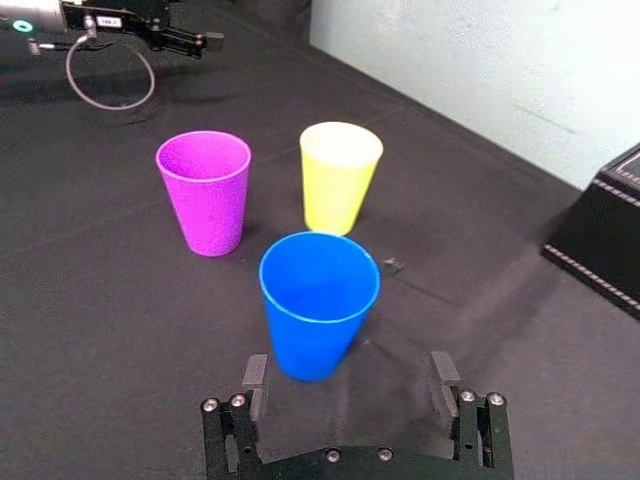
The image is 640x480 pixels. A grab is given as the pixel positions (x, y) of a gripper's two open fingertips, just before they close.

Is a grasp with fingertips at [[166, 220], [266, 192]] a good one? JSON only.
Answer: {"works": true}

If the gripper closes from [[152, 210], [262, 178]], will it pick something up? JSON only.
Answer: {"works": true}

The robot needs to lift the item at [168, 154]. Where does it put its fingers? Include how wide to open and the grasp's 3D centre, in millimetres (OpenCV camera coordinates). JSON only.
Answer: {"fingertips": [[147, 193], [265, 185]], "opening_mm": 85, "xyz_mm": [-86, -43, 293]}

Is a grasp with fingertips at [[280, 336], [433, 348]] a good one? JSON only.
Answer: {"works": false, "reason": "finger_hits_object"}

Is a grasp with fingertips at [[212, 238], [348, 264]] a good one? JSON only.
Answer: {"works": false, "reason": "slips"}

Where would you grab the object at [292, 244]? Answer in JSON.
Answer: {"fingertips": [[242, 293], [387, 318]]}

